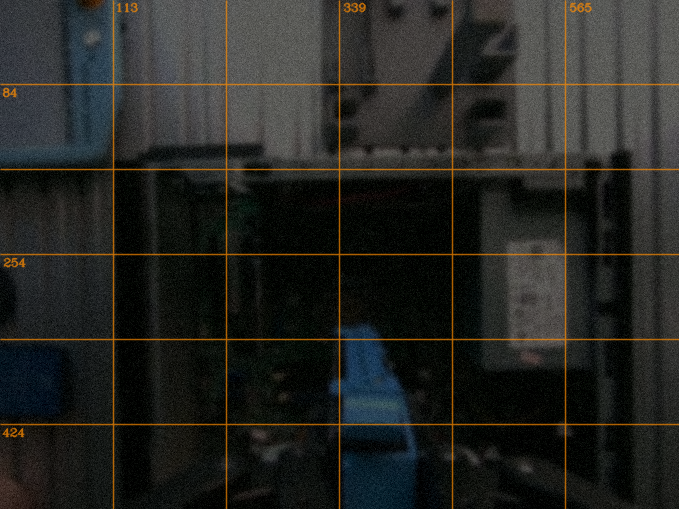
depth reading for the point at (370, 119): 448 millimetres
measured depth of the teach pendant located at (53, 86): 424 millimetres
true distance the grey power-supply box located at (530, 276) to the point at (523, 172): 74 millimetres
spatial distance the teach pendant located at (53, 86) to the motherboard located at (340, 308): 370 millimetres
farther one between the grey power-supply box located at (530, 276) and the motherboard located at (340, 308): the motherboard
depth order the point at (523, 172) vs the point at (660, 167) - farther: the point at (660, 167)
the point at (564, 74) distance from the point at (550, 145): 80 millimetres
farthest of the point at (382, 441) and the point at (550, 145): the point at (550, 145)
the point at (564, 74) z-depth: 455 millimetres
